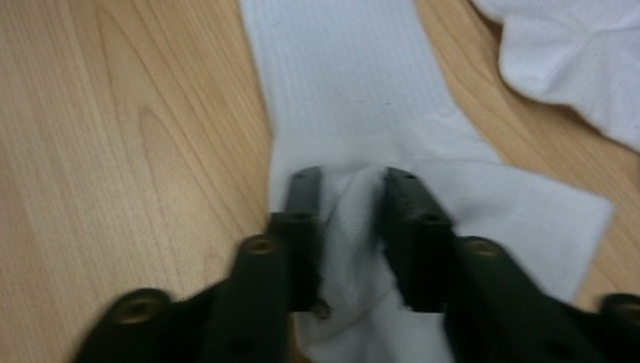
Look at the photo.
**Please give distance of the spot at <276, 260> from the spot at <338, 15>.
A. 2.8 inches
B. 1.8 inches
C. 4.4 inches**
C

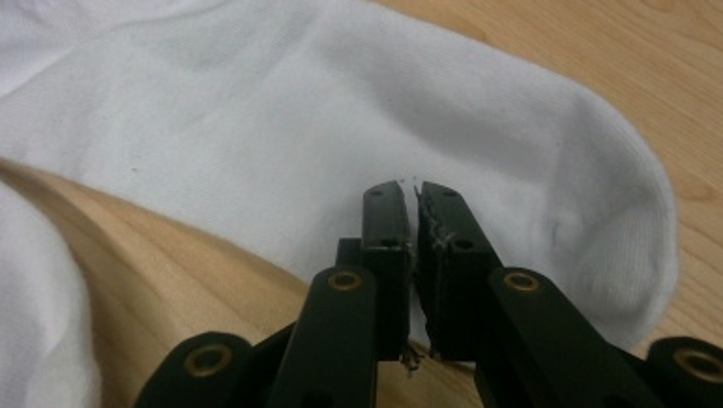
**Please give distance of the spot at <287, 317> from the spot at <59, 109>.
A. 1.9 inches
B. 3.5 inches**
B

